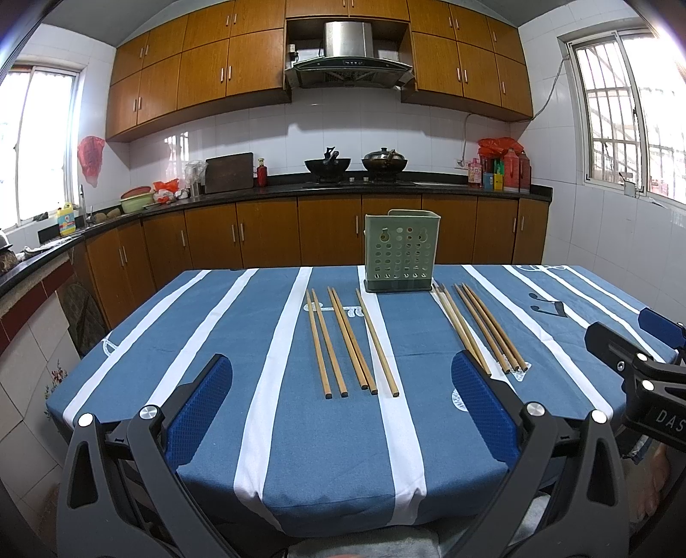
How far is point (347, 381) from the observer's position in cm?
28.3

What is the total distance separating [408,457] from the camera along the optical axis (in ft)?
0.608

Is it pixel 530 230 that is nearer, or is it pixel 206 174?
pixel 530 230

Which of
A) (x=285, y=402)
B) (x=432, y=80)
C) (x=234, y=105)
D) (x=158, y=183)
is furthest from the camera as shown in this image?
(x=158, y=183)

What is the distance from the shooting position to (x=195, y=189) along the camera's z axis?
1.865 meters

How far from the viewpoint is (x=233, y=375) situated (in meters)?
0.284

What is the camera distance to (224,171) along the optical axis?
187.3 cm

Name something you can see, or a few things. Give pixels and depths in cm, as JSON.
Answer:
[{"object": "blue-and-white striped tablecloth", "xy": [206, 344], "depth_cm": 34.0}, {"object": "perforated green utensil holder", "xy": [398, 253], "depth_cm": 47.2}]

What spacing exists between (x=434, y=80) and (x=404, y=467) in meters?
2.125

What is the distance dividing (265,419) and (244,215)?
1.491 meters

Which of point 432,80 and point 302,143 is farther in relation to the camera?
point 302,143

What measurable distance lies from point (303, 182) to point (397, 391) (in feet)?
6.550

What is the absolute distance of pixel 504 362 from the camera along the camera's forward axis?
0.919 feet

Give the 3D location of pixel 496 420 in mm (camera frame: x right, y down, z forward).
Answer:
(50, 46, 67)

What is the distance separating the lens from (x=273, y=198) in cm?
149.9

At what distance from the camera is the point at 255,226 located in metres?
1.551

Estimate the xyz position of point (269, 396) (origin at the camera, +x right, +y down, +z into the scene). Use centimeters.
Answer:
(-7.9, 12.6, 25.7)

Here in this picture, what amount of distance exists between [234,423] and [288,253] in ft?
4.809
